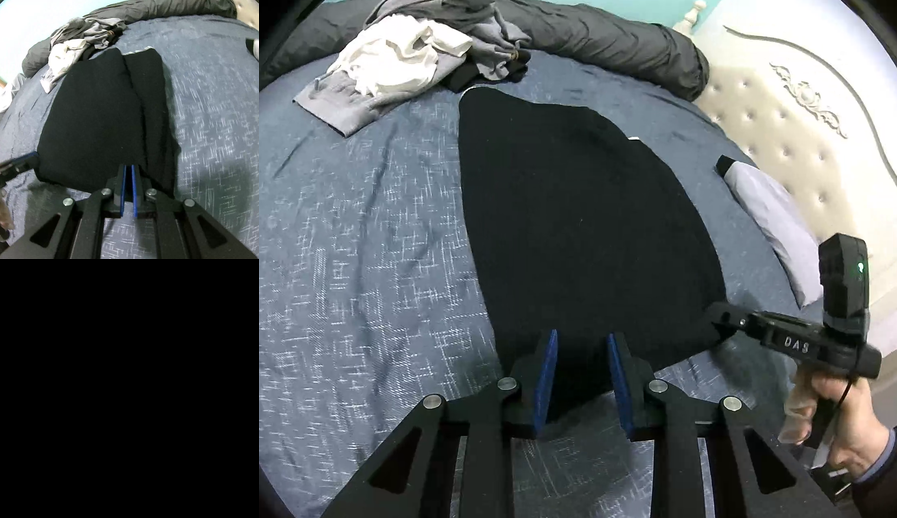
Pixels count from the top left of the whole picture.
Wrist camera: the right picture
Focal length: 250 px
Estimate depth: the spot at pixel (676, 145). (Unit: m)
0.482 m
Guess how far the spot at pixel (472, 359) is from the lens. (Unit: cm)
13.6 cm
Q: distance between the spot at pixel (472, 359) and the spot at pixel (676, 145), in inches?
21.4 in
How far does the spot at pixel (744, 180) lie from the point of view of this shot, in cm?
44.9 cm
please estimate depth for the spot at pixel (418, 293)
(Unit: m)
0.137 m
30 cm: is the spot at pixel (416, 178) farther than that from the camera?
no
